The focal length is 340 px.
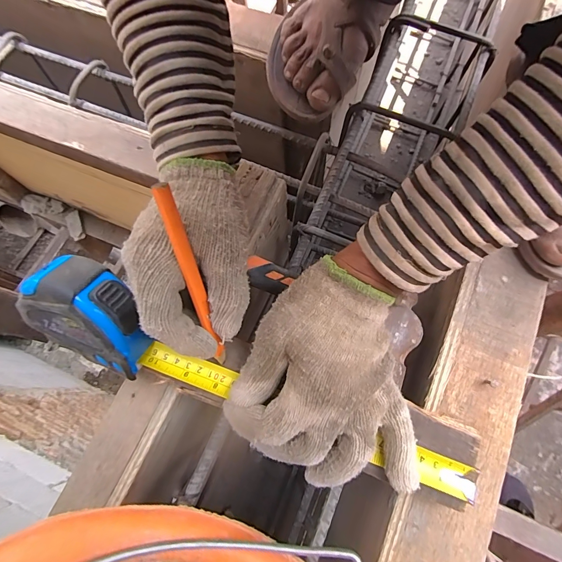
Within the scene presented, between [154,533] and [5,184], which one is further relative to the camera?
[5,184]

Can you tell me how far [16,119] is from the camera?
0.387 metres

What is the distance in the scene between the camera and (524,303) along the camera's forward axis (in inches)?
12.16

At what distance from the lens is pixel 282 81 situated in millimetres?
396

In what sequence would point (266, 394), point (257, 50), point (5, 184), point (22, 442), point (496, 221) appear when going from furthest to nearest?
point (22, 442)
point (5, 184)
point (257, 50)
point (266, 394)
point (496, 221)

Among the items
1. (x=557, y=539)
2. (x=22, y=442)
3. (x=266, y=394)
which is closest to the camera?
(x=266, y=394)

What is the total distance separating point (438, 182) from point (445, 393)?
0.605ft

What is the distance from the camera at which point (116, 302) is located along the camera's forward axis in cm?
23.8

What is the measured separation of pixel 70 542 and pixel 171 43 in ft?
0.922

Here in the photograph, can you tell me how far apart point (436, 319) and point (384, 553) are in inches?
8.00

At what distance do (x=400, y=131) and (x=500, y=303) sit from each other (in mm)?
665

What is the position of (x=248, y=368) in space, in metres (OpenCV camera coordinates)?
(-0.023, 0.063, 0.247)

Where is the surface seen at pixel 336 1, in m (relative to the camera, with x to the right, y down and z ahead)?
(0.059, -0.297, 0.365)

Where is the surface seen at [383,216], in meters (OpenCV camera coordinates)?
(0.064, -0.040, 0.215)

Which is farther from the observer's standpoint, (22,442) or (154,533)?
(22,442)

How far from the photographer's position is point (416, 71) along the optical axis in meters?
0.887

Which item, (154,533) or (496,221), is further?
(496,221)

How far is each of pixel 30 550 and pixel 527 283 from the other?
0.386m

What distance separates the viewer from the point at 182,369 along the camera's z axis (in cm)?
27.5

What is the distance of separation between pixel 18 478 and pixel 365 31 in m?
1.930

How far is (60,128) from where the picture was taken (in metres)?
0.379

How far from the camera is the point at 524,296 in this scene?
1.019ft

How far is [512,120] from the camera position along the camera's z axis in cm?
17.7
